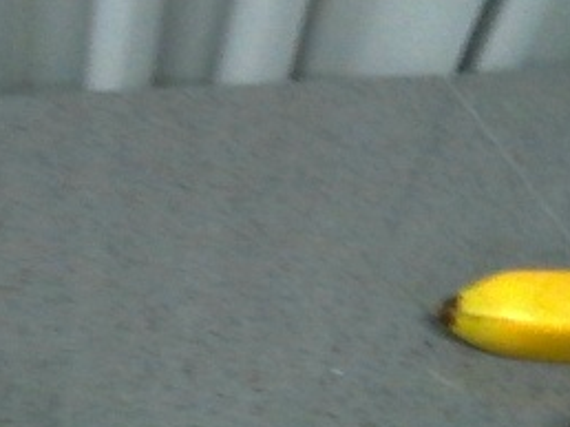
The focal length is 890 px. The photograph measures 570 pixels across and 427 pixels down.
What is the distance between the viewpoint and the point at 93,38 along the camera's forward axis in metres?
0.483

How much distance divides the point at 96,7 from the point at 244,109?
0.106 metres

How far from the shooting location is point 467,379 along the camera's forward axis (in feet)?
1.343

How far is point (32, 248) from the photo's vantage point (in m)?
0.401

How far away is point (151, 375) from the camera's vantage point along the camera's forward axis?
36.7cm

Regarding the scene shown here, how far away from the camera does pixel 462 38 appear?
0.579m

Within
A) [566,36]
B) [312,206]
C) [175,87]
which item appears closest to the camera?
[312,206]

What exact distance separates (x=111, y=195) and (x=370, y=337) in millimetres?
142

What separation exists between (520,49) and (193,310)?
12.71 inches

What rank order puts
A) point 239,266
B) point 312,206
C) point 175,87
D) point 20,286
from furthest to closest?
point 175,87 > point 312,206 > point 239,266 > point 20,286

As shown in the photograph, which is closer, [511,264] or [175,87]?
[511,264]

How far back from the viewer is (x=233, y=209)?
17.88 inches

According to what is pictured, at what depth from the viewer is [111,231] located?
422 mm

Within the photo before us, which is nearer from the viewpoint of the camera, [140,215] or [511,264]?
[140,215]

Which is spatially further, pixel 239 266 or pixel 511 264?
pixel 511 264

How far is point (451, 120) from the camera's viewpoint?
55.8cm

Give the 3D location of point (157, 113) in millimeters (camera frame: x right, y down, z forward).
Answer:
(-73, -57, 498)

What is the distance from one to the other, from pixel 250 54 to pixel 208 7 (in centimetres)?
3.8

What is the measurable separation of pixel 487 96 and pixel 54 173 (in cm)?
29.0

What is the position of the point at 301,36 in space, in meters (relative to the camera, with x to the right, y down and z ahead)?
(0.009, -0.111, 0.559)

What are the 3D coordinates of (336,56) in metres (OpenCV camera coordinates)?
(0.032, -0.100, 0.572)

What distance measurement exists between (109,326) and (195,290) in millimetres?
46

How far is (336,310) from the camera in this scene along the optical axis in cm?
42.0
